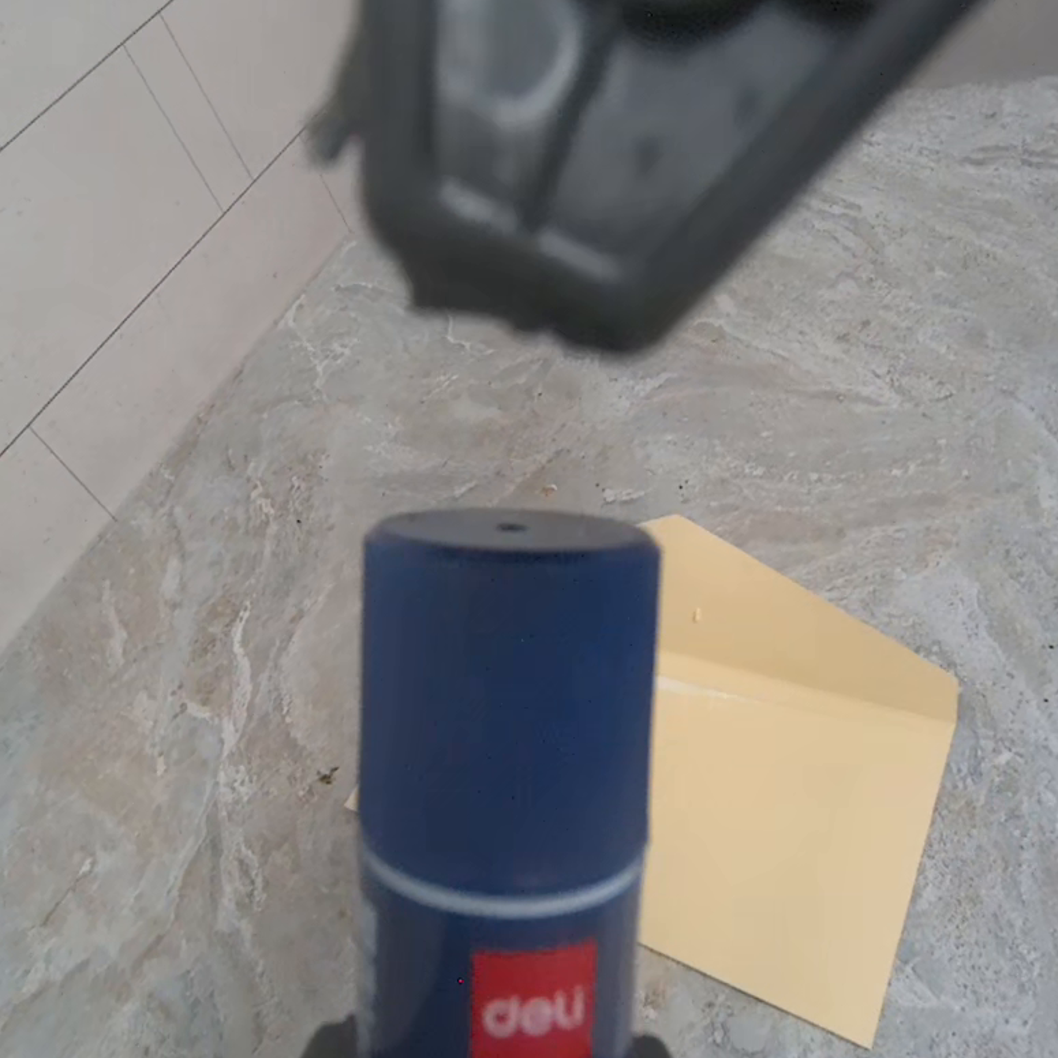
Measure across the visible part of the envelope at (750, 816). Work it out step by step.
Physical span ≈ 13.5 cm
Opposite edges: (710, 975), (809, 591)
Span in the image = √((809 − 710)² + (975 − 591)²) = 397 px
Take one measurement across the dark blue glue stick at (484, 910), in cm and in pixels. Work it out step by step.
Physical span ≈ 2.2 cm
Opposite edges: (362, 908), (636, 914)
Span in the image = √((636 − 362)² + (914 − 908)²) = 274 px
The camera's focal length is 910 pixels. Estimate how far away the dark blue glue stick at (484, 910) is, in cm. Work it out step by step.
Depth = focal length × physical span / span in the image = 910 × 2.2 / 274 = 7.3 cm
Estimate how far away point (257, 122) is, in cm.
69.5
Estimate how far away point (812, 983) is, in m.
0.294
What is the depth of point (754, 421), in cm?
45.5
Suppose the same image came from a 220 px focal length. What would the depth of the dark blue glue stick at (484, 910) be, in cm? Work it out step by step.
Depth = focal length × physical span / span in the image = 220 × 2.2 / 274 = 1.8 cm
